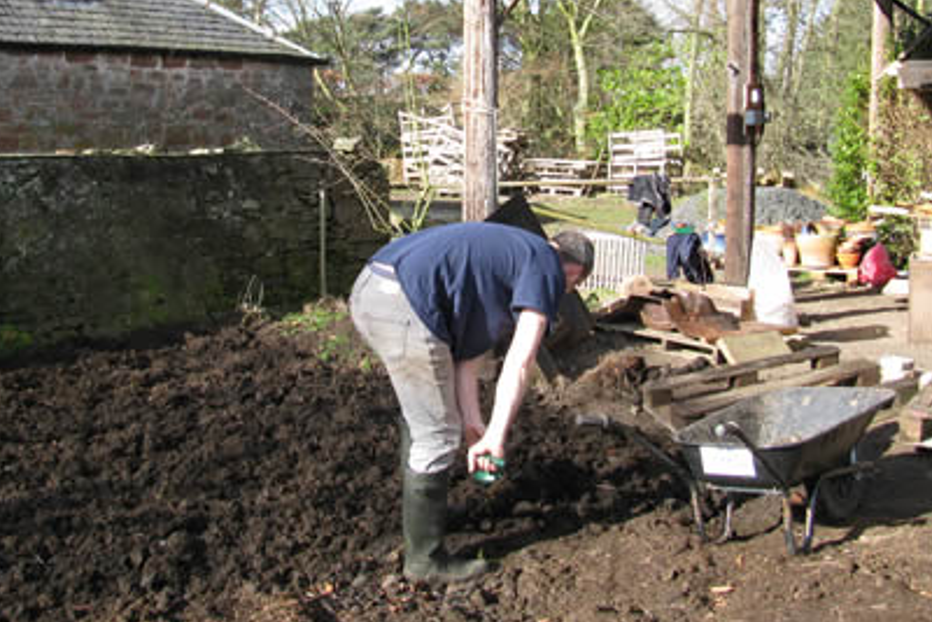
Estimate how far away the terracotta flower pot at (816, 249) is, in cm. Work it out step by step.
Endpoints: (797, 248), (836, 248)
Actual span ≈ 35.5 cm
Span in pixels = 836 − 797 = 39 px
Focal length ≈ 1030 px
Distance from the camera = focal length × actual span / span in pixels = 1030 × 35.5 / 39 = 937.6 cm
